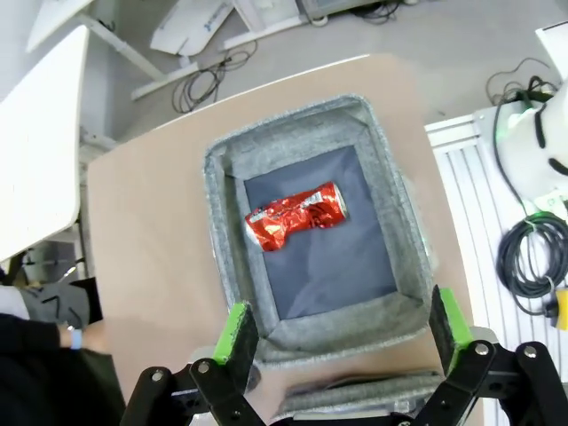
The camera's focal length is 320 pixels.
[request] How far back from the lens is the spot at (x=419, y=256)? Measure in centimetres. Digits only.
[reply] 30.8
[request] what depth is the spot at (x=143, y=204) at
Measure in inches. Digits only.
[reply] 19.8
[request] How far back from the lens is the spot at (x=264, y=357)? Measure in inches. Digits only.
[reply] 13.7
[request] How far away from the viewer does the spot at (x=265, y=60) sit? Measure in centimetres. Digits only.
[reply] 143.8
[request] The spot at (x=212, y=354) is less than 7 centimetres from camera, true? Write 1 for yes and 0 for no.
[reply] 0
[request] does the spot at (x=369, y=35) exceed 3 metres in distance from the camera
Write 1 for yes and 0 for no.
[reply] 0
